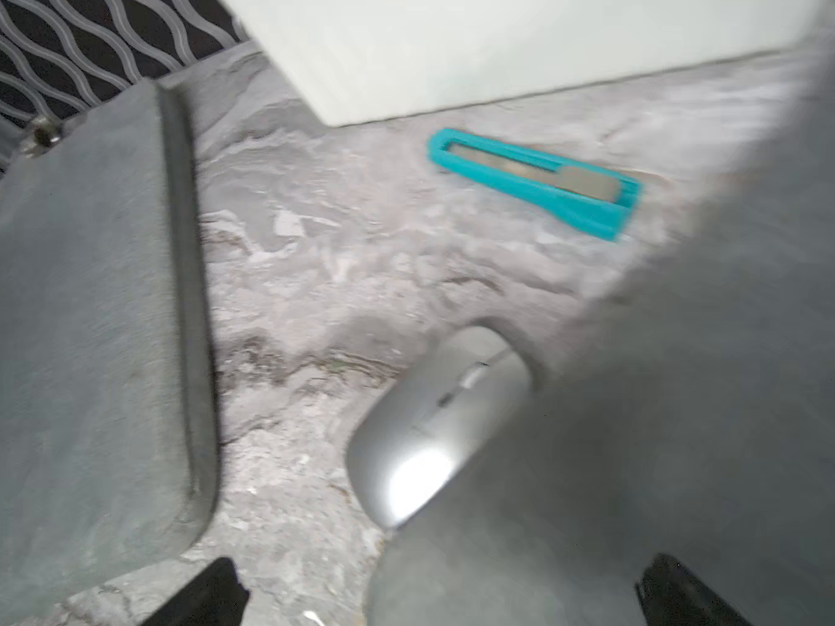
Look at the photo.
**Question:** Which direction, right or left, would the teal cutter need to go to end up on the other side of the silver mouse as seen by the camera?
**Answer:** Left.

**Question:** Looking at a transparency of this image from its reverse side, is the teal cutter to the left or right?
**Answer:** Left.

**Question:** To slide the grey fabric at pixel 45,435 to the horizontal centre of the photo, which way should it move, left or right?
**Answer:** Right.

